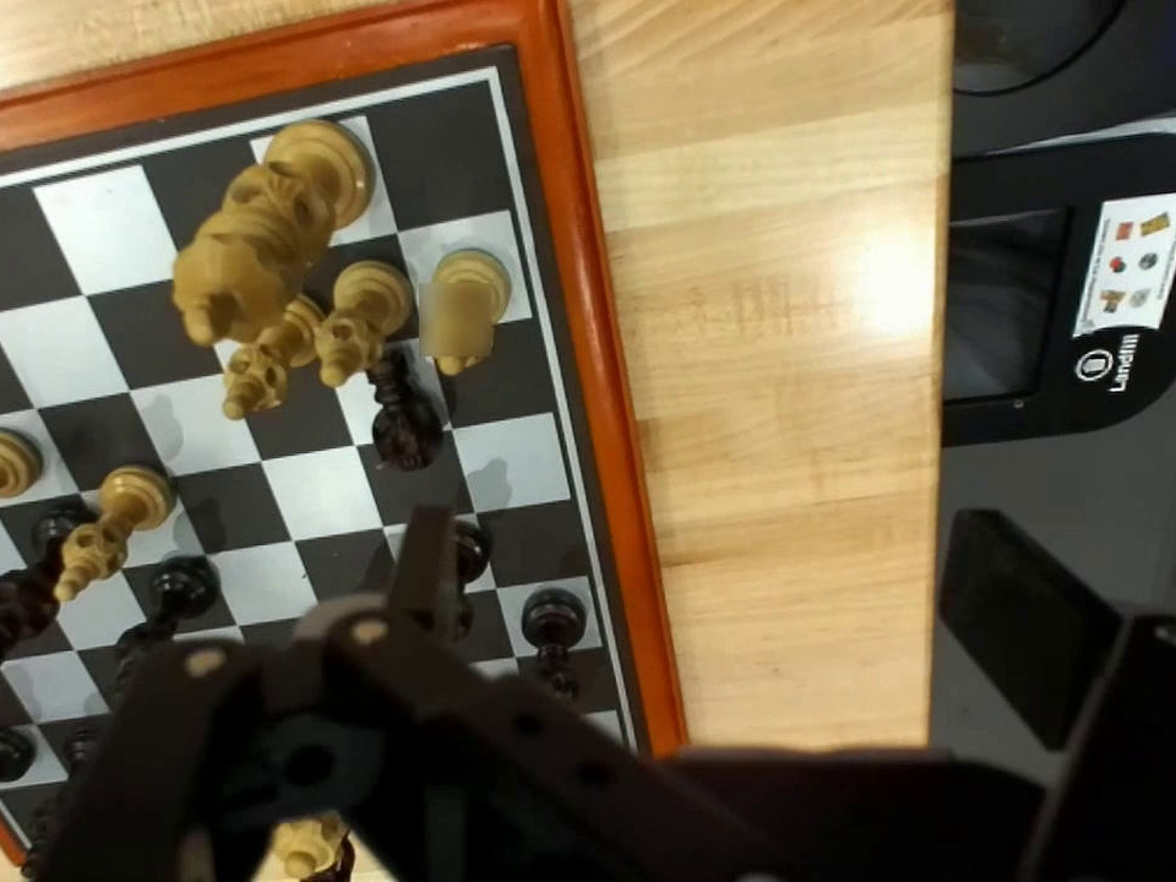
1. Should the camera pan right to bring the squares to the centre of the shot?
no
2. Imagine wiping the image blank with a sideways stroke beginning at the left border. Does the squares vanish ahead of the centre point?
yes
